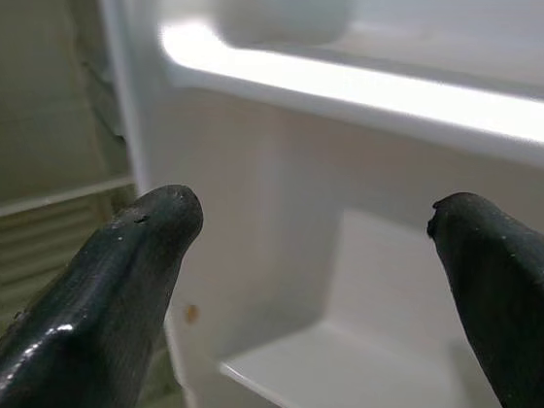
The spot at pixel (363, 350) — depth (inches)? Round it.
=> 11
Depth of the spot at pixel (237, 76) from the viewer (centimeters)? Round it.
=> 13
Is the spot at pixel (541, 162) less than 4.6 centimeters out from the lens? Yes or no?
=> No
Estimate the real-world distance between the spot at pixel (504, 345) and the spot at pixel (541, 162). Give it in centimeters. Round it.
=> 4
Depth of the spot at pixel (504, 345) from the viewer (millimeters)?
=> 71
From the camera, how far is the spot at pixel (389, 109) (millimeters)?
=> 107
